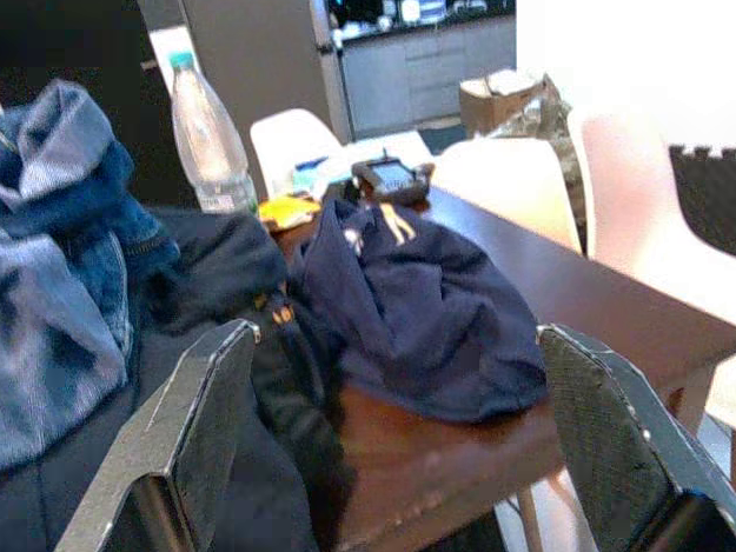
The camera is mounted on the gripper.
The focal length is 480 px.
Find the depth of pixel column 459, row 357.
Its depth is about 367 millimeters.
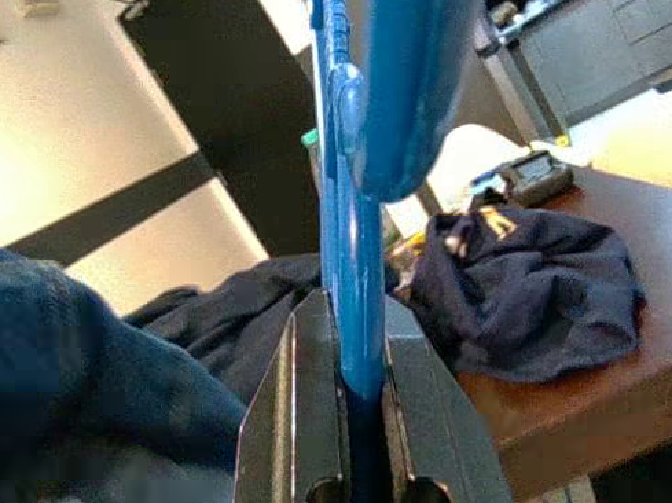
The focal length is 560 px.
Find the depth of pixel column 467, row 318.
Its depth is about 487 millimeters.
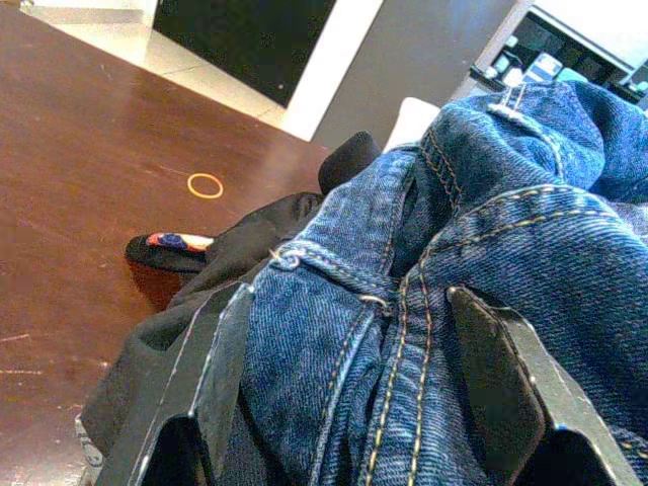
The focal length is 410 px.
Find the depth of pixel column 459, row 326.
Its depth is about 106 millimeters.
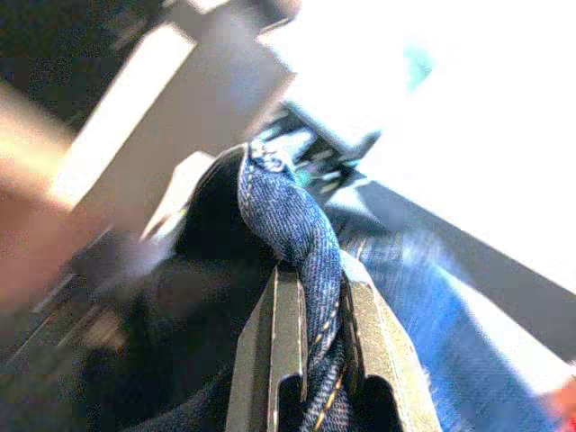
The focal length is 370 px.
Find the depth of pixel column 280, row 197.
Its depth is about 91 millimeters.
